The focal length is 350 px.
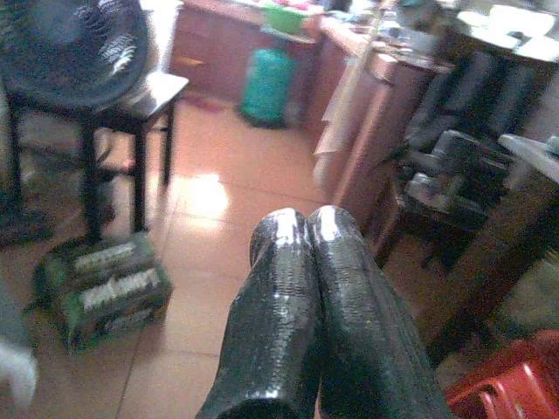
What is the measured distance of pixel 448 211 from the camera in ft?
2.993

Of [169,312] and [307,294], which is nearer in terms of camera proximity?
[307,294]

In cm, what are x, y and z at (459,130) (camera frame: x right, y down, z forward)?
(52.1, -21.7, 100.7)

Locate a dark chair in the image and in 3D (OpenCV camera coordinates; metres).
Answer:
(450,175), at (0.437, -0.079, 0.894)

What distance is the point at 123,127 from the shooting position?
894 millimetres

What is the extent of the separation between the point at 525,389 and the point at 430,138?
2.360 feet

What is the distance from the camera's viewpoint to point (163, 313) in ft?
2.886

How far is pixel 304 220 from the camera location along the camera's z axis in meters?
0.092

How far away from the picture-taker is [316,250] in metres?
0.077

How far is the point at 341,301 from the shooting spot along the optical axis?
6.2cm

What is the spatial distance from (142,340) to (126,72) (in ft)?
1.980

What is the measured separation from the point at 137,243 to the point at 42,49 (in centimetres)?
49.2

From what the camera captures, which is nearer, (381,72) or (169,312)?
(169,312)

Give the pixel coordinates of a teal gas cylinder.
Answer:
(266,83)

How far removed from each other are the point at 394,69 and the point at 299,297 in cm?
123.1

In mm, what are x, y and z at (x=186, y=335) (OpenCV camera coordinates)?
(-227, 319, 865)

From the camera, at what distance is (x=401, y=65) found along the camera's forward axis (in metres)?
1.128

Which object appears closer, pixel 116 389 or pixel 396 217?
pixel 116 389

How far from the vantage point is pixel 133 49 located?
0.547 meters
